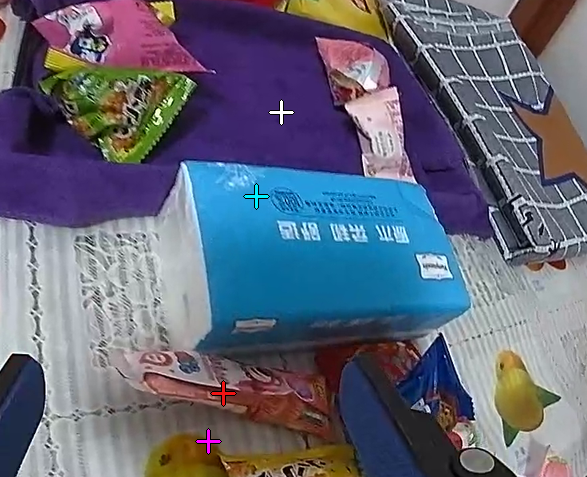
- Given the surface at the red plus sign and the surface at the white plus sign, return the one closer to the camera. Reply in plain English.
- The surface at the red plus sign is in front.
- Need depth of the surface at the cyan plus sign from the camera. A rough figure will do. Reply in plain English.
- It's 23 centimetres away.
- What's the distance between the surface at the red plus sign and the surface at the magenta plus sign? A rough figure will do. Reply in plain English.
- About 4 centimetres.
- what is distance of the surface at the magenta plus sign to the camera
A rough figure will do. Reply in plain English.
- About 21 centimetres.
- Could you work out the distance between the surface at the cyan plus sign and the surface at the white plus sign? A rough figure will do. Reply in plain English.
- roughly 16 centimetres
